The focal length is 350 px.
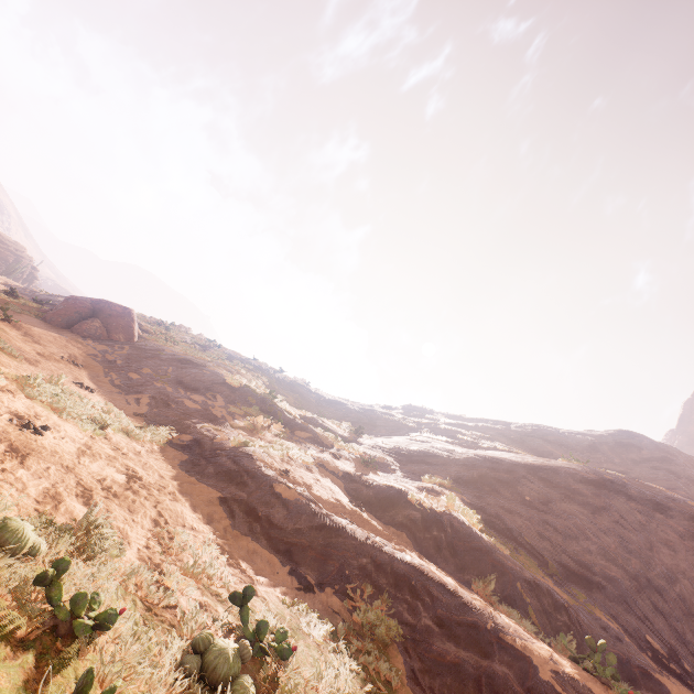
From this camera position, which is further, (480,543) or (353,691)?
(480,543)

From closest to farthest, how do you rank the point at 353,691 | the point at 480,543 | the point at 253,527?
the point at 353,691 → the point at 253,527 → the point at 480,543

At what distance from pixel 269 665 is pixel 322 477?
6.87 m

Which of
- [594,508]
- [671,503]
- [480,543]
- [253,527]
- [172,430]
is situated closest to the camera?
[253,527]

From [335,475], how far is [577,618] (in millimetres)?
6575

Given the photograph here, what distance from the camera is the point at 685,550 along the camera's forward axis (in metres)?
12.0

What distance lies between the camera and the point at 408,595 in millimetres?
5744

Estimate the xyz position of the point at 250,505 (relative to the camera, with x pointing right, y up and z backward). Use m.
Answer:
(-1.95, -3.21, -7.08)

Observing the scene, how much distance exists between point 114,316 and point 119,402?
984cm

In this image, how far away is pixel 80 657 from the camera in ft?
7.53

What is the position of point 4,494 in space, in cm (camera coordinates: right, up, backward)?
(-330, -143, -338)

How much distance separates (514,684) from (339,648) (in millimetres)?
2494

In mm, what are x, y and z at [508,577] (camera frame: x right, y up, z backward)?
(3644, -5248, -7968)

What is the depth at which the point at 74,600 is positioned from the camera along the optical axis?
244 cm

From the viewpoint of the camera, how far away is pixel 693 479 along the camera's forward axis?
25.3 metres

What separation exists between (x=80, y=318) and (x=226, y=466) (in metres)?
14.0

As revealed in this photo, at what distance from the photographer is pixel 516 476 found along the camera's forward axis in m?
14.2

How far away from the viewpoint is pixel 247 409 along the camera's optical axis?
568 inches

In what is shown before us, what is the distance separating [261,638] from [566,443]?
3091cm

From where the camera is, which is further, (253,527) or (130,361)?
(130,361)

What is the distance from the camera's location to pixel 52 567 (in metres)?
2.39

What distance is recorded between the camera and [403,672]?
4.47 m

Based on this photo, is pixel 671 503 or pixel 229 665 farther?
pixel 671 503
